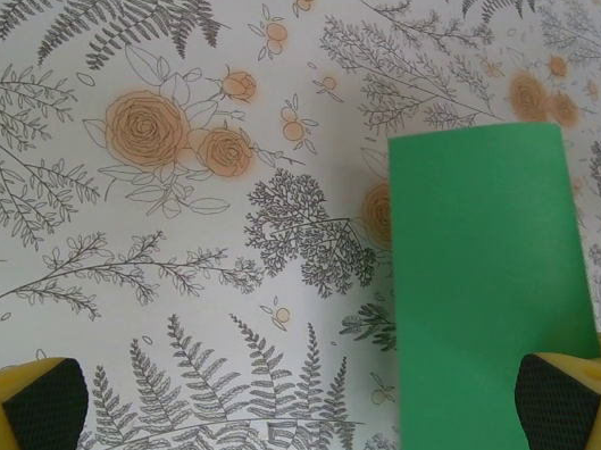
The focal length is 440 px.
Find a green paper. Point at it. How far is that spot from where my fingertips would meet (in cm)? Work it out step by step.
Where the fingertips would meet: pixel (299, 375), depth ≈ 9.4 cm
Green paper: pixel (490, 269), depth ≈ 18.7 cm
Forward = object depth − fingertip depth = 18.7 − 9.4 = 9.3 cm
Right of the fingertips ≈ 8.3 cm
Down from the fingertips ≈ -1.0 cm
Distance = √(forward² + right² + down²) = √(9.3² + 8.3² + (-1.0)²) = 12.5 cm
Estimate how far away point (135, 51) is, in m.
0.224
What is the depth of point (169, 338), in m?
0.207
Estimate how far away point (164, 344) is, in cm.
20.5
